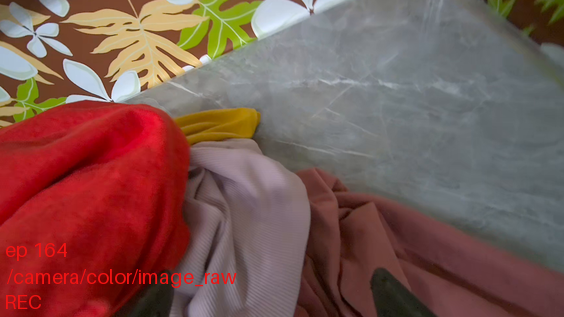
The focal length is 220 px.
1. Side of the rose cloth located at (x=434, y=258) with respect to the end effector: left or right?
right
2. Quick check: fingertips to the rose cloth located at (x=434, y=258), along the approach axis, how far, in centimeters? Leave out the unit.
4.9
